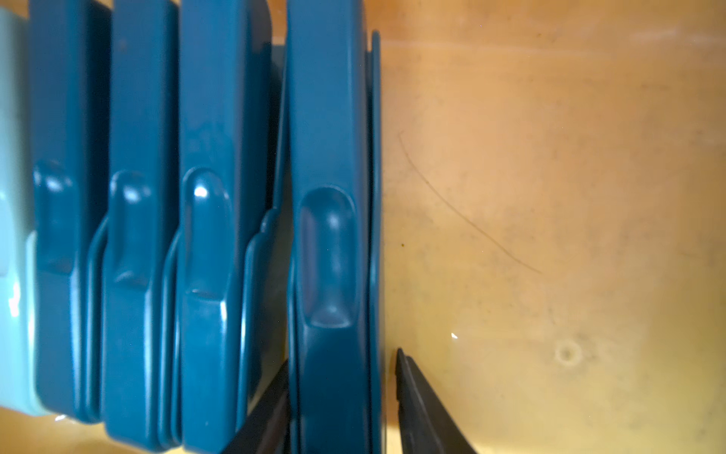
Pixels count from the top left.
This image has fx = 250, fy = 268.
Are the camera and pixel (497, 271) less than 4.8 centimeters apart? Nope
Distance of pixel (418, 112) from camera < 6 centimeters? Nope
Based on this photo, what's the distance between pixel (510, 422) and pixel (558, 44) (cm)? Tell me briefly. distance from pixel (510, 422) to pixel (558, 44) is roughly 13.1 centimeters
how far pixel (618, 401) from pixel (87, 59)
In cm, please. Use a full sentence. Measured point to point, pixel (618, 401) and pixel (87, 59) are 21.4 centimeters apart.
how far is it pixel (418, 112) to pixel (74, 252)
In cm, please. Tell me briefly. The straight-line distance between pixel (418, 112) and pixel (74, 252) is 12.8 centimeters.
